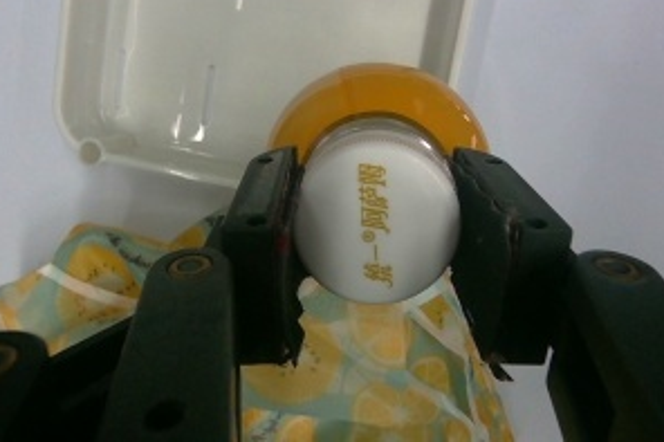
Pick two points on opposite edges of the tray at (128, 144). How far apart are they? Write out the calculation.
Real size ≈ 20.6 cm
Edge pixels: (59, 45), (445, 45)
Size in pixels = 445 - 59 = 386 px
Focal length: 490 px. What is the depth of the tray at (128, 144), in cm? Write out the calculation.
Depth = focal length × real size / size in pixels = 490 × 20.6 / 386 = 26.2 cm
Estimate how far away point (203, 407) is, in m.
0.050
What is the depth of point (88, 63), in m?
0.272
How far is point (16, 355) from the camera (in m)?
0.059
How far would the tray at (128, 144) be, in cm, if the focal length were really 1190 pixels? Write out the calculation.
Depth = focal length × real size / size in pixels = 1190 × 20.6 / 386 = 63.5 cm
